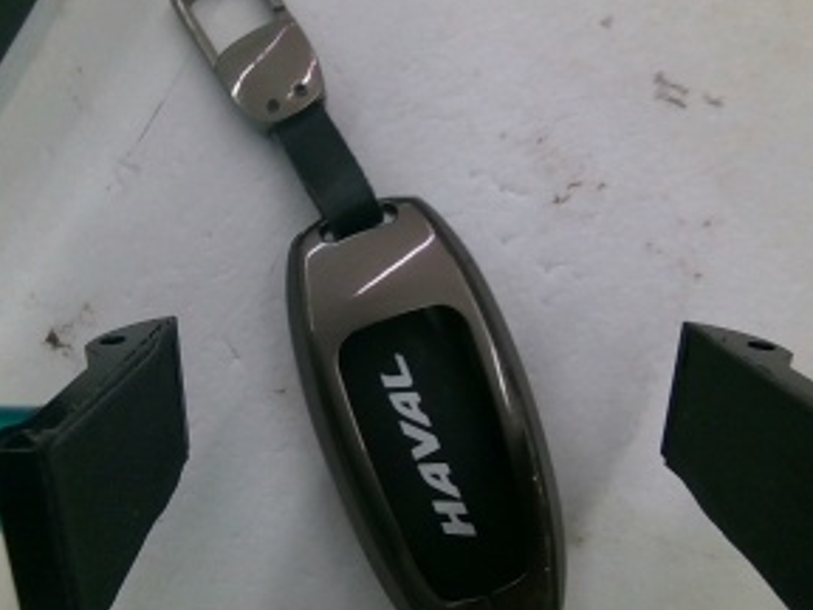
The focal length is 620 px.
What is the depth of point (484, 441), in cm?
11.3
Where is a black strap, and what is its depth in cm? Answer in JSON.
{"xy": [331, 176], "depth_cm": 12.2}
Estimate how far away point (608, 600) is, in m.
0.128
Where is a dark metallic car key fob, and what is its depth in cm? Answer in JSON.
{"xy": [419, 402], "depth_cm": 11.4}
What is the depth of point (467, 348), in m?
0.114
